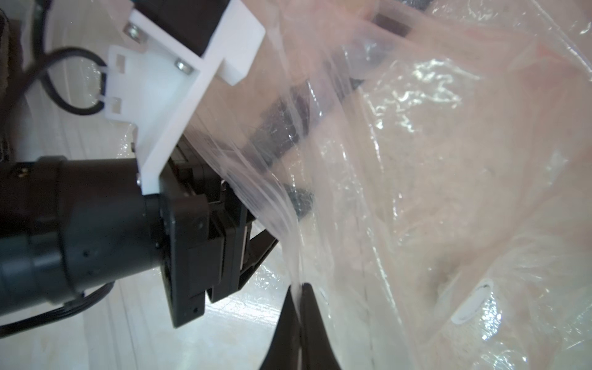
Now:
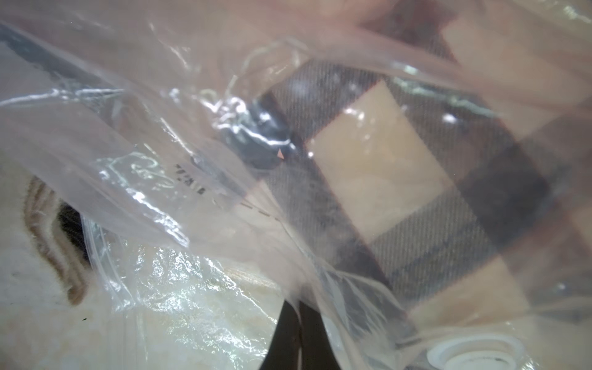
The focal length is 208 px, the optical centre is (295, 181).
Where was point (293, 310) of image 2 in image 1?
on the gripper
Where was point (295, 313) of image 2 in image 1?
on the gripper
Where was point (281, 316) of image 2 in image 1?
on the gripper
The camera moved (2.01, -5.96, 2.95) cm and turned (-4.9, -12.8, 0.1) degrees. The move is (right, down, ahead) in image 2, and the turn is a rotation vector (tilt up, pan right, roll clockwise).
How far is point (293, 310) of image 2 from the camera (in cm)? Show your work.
Match in image 1: it moves with the camera, so can't triangulate
Depth: about 7.7 cm
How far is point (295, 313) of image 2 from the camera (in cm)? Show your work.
Match in image 1: it moves with the camera, so can't triangulate
Depth: about 7.6 cm
